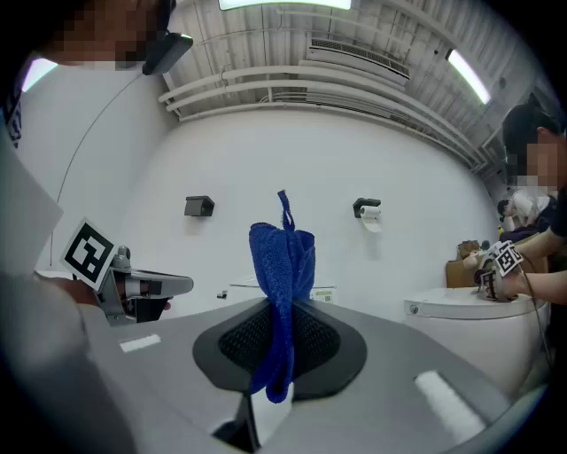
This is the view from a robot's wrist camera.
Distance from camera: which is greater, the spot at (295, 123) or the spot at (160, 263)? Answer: The spot at (295, 123).
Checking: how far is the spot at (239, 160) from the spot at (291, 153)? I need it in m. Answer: 0.438 metres.
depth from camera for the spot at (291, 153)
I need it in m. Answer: 1.061 metres.
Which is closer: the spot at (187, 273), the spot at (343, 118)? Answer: The spot at (187, 273).
